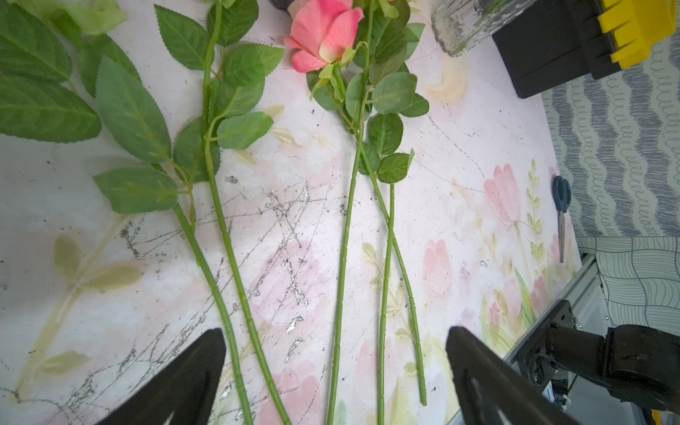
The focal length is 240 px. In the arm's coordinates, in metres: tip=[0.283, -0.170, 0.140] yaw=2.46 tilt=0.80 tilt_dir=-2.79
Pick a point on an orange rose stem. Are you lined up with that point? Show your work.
Orange rose stem: pixel (390, 222)
Going straight down, the gripper lands at: (267, 296)
Gap right in the image ≈ 0.131 m
Gap up in the image ≈ 0.066 m
Image right, in the arm's axes = (cos(yaw), sin(yaw)) = (cos(2.46), sin(2.46)) = (-0.777, 0.630)
Image up, in the arm's axes = (-sin(yaw), cos(yaw)) = (-0.630, -0.777)
Move = gap right × image right + gap up × image up = 0.131 × (-0.777, 0.630) + 0.066 × (-0.630, -0.777) = (-0.143, 0.031) m
Target = tip + move = (0.283, -0.170) + (-0.143, 0.031) = (0.140, -0.139) m
Length of the move = √((-0.143)² + 0.031²) = 0.146 m
Lined up (within 0.02 m)? 0.146 ≥ 0.02, so no
